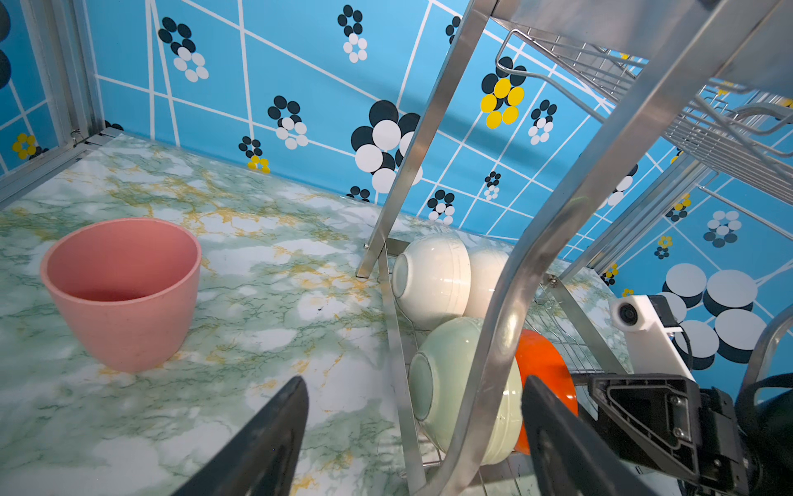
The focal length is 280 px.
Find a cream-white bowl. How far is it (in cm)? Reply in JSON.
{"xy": [430, 274], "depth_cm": 31.3}
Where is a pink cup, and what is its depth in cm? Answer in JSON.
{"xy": [119, 273], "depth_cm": 23.0}
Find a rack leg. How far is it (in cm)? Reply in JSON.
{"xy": [433, 114], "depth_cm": 29.4}
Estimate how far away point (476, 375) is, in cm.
15.2
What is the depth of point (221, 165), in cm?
48.2
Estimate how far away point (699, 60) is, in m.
0.096
